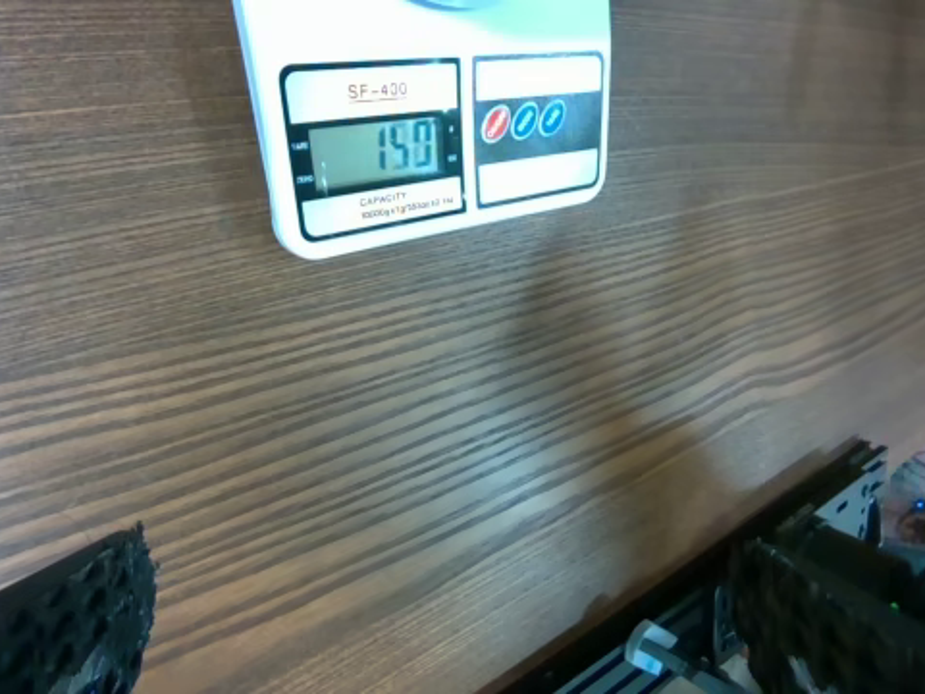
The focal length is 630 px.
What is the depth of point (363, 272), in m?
0.240
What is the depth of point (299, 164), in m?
0.200
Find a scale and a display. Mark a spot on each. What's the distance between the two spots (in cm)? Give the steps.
Scale: pixel (432, 103), depth ≈ 22.0 cm
Display: pixel (386, 151), depth ≈ 21.5 cm
Difference in the image plane ≈ 2.4 cm
Depth difference = 22.0 - 21.5 = 0.5 cm
Total distance = √(difference in the image plane² + depth difference²) = √(2.4² + 0.5²) = 2.5 cm
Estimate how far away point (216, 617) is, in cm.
23.5
